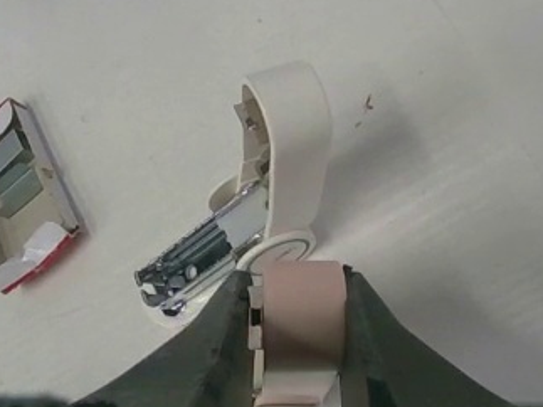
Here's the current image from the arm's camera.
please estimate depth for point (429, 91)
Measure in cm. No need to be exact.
About 20 centimetres.
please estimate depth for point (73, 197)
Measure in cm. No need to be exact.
About 26 centimetres.
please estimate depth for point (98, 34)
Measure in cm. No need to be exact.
About 28 centimetres.
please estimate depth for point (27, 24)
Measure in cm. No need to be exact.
About 30 centimetres.
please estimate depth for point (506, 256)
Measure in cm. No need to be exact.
About 18 centimetres.
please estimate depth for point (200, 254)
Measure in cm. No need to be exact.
About 21 centimetres.
